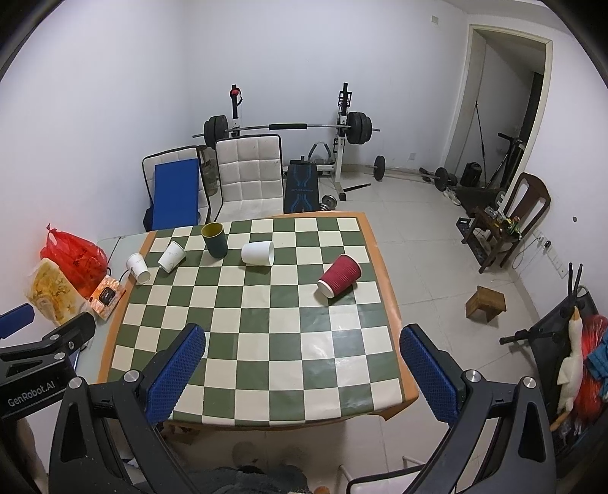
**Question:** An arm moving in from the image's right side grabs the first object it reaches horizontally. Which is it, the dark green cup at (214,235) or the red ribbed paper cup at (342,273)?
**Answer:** the red ribbed paper cup

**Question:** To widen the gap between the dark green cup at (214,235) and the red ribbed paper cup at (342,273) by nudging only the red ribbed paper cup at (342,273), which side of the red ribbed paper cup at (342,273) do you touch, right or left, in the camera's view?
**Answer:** left

